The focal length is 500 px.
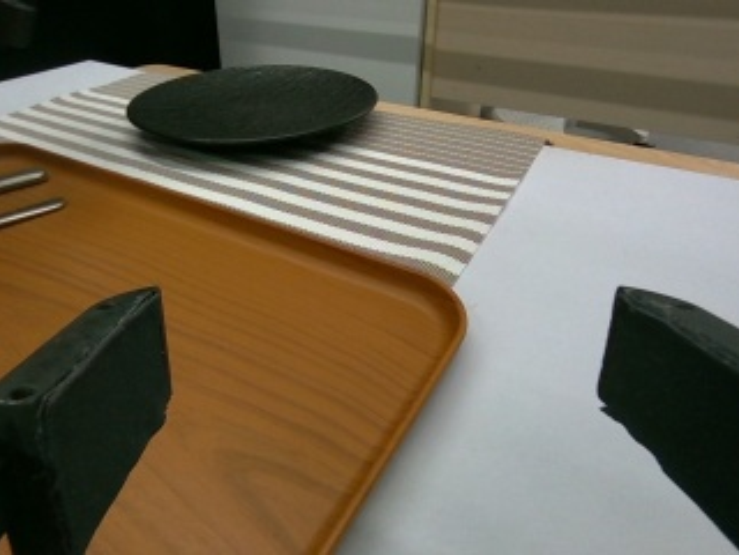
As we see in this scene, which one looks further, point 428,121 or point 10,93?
point 10,93

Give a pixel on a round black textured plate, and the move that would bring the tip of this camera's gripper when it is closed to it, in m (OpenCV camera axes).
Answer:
(250,102), offset (-0.109, -0.164, 0.333)

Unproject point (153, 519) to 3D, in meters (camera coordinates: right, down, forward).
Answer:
(-0.065, 0.072, 0.146)

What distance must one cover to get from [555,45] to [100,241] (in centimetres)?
133.3

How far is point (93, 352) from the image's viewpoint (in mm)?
66

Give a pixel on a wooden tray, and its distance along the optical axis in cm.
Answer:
(232, 348), 20.5 cm

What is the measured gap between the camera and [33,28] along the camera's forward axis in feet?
0.90

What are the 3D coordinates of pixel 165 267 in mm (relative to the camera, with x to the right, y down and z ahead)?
(-105, -5, 251)

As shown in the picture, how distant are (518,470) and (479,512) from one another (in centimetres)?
2.1

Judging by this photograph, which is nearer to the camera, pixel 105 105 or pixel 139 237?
pixel 139 237

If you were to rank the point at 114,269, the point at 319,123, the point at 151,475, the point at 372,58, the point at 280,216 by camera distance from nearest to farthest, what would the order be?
the point at 151,475 → the point at 114,269 → the point at 280,216 → the point at 319,123 → the point at 372,58

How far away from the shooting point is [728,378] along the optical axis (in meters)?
0.07

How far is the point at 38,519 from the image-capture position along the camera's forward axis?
5.8 cm

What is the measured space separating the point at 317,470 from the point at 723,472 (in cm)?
11.5

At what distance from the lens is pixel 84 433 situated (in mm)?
63

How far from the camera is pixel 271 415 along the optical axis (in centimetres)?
17.9

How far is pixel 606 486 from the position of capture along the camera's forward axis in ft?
0.54

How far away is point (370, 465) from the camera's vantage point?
16.4 centimetres

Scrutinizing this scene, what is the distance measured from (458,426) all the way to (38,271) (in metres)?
0.22
